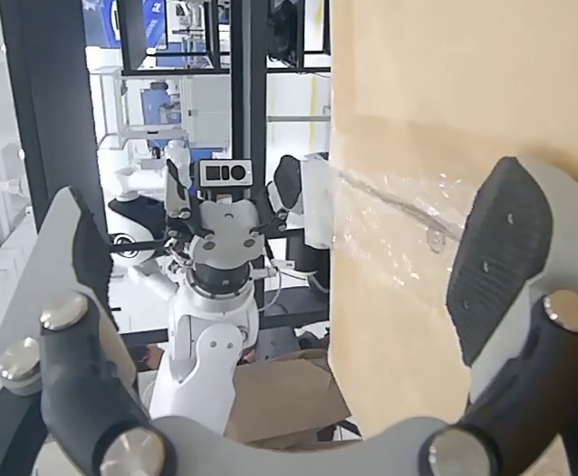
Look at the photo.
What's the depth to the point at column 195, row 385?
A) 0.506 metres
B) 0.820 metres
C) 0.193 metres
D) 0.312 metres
A) 0.506 metres
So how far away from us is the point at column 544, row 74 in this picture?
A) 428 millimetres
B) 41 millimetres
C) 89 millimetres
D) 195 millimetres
C) 89 millimetres
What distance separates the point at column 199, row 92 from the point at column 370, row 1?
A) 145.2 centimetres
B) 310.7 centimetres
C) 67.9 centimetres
B) 310.7 centimetres
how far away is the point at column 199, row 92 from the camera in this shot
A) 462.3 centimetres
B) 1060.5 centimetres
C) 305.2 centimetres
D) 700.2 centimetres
C) 305.2 centimetres
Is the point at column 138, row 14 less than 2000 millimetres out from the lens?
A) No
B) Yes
B) Yes
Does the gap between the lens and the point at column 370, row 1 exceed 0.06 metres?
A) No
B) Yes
B) Yes
